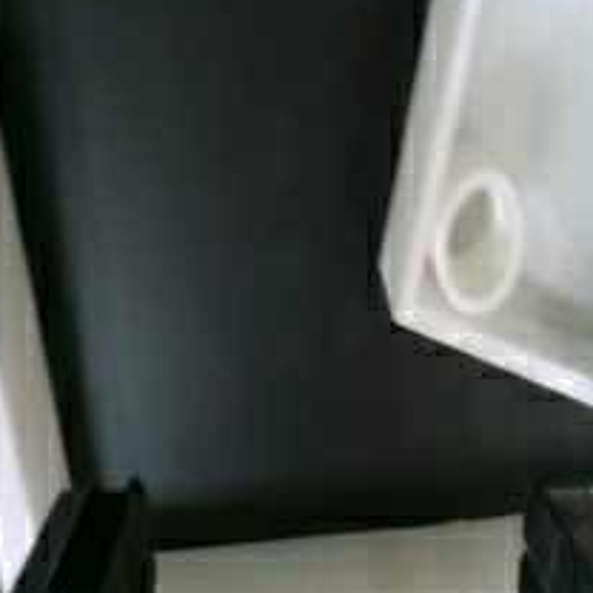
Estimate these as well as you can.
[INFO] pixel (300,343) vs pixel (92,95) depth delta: 0.030 meters
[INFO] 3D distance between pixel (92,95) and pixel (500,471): 0.216 meters
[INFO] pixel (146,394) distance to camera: 0.217 meters
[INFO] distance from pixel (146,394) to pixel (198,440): 0.028 meters
